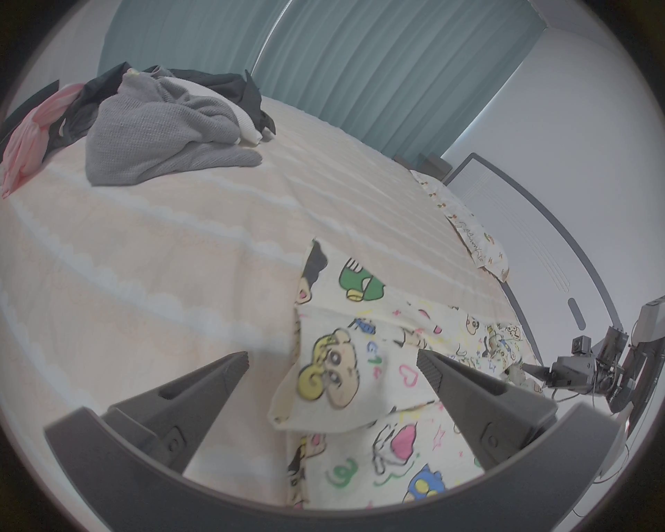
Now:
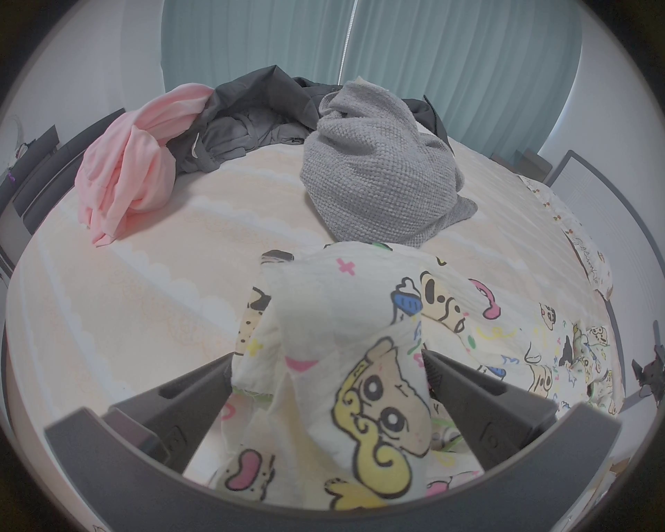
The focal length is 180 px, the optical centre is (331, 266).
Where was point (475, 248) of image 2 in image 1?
[218, 183]
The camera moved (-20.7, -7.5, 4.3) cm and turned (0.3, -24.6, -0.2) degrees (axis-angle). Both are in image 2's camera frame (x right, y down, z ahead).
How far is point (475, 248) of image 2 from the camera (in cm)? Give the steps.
In image 1: (218, 183)
Lens distortion: too large to triangulate
Estimated depth ≈ 17.0 cm
